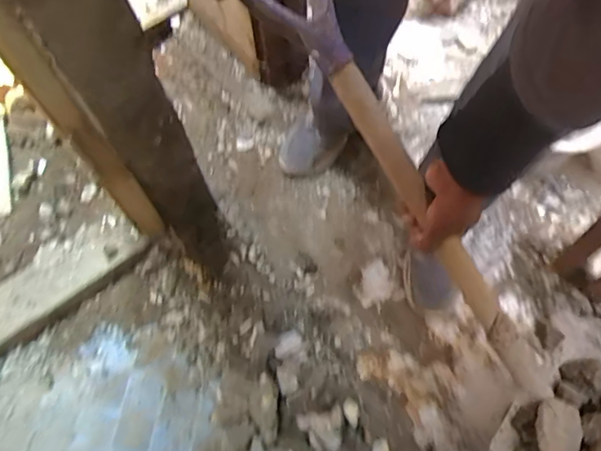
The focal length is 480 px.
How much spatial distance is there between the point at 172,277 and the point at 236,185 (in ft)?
0.814

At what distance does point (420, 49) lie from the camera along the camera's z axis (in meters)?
1.190

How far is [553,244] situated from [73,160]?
40.98 inches

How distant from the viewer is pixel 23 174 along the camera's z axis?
3.433ft

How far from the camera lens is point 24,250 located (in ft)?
3.147

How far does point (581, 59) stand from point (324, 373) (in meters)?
0.638

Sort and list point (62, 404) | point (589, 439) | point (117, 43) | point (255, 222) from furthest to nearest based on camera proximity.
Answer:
point (255, 222) > point (62, 404) > point (589, 439) > point (117, 43)

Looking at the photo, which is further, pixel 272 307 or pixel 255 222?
pixel 255 222

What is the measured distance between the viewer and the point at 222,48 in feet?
3.736

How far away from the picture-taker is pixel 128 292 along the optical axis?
35.80 inches

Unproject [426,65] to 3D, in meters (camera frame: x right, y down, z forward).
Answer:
(0.303, -0.385, 1.163)

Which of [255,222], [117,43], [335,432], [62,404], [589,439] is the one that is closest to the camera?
[117,43]

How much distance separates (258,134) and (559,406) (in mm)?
769

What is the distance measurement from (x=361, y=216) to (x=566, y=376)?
0.473 metres

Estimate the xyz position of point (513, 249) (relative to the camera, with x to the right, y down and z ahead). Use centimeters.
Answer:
(42.5, 4.8, 96.0)

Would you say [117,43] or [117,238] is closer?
[117,43]

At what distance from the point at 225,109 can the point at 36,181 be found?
17.53 inches

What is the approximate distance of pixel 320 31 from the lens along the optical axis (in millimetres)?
524

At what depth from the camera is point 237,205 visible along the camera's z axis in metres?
1.016

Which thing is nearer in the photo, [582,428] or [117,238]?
[582,428]

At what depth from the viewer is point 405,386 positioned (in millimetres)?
859

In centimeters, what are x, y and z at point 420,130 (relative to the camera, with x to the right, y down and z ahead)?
(27.1, -21.6, 109.0)

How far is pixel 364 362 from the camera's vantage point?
0.875 m
